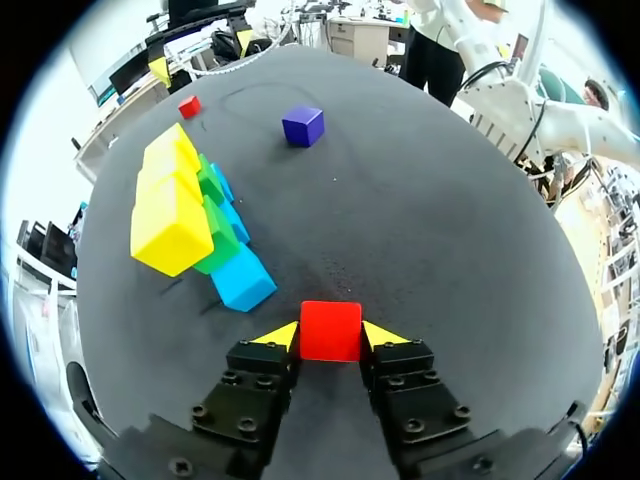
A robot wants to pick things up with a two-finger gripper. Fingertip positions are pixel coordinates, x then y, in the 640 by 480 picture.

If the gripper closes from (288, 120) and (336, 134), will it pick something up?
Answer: Yes

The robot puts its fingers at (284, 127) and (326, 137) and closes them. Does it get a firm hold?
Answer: Yes

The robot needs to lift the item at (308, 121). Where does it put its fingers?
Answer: [[279, 125], [336, 137]]

